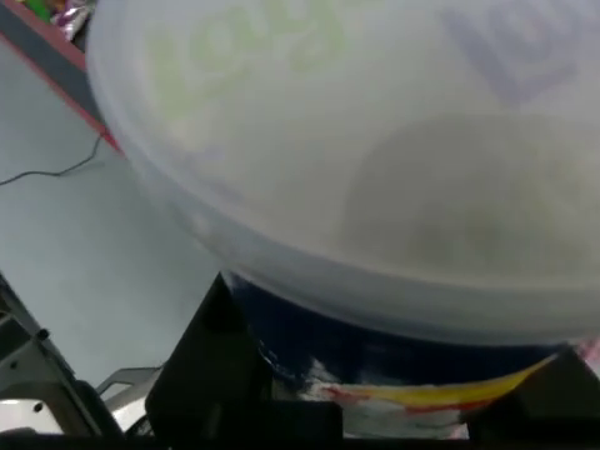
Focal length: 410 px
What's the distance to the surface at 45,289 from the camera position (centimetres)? 127.7cm
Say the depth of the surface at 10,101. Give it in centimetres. 159.0cm
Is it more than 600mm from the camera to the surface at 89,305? yes
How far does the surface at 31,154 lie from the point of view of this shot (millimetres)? 1486mm
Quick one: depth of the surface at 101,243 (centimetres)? 131.7cm
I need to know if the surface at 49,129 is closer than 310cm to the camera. yes
